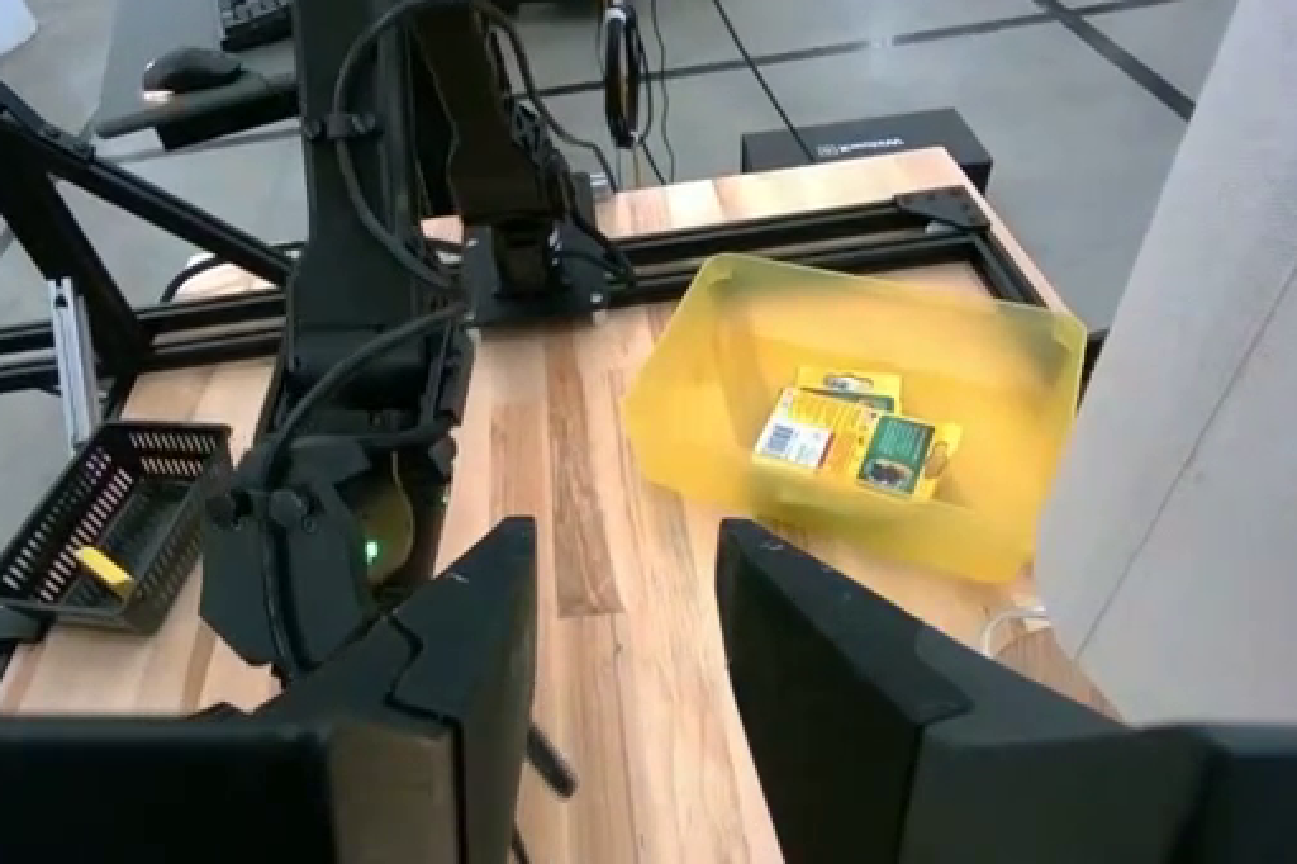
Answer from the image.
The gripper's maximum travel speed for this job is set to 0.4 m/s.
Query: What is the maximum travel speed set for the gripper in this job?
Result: 0.4 m/s
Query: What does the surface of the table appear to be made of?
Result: Light-coloured wood
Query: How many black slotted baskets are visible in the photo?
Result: There is one black slotted basket.
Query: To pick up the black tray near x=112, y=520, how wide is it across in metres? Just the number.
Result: 0.160
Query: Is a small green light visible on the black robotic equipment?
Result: Yes, it is.
